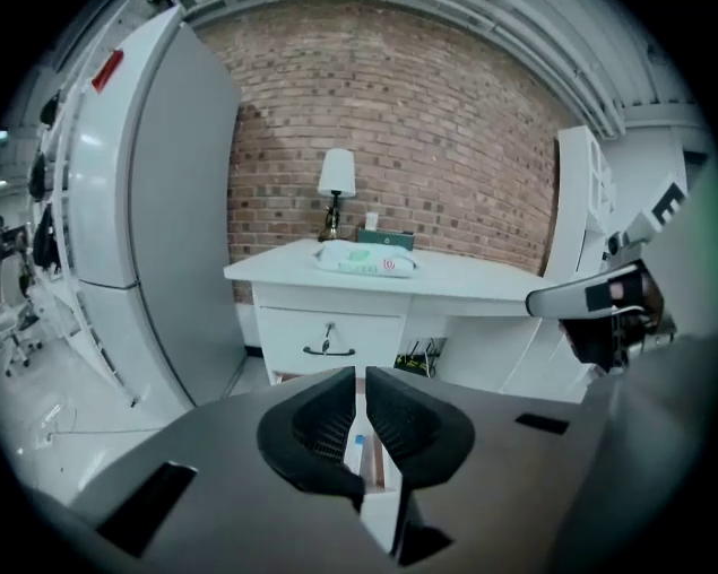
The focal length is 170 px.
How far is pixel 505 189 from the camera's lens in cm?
81.4

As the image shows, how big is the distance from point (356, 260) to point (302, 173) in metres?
0.722

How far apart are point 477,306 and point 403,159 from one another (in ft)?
2.584

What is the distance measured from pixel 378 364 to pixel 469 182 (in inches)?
41.97

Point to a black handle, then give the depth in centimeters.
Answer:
(329,353), 37.6 centimeters

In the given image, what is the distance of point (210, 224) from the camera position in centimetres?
58.7

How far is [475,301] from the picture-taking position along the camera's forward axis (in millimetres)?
372

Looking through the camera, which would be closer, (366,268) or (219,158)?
(366,268)

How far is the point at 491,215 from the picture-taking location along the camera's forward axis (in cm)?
87.0

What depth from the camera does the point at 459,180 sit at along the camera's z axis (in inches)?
30.95

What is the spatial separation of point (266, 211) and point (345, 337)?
0.771 m

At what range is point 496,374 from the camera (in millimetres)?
575

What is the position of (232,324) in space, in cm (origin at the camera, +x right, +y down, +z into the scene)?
(-72.5, 21.9, 84.0)

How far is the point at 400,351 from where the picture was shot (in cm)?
106.0

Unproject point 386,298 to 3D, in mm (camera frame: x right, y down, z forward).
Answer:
(56, 24, 347)

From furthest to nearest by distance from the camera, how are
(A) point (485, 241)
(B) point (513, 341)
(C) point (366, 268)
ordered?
1. (A) point (485, 241)
2. (B) point (513, 341)
3. (C) point (366, 268)

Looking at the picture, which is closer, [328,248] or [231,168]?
[328,248]

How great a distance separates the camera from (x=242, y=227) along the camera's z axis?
2.551 ft
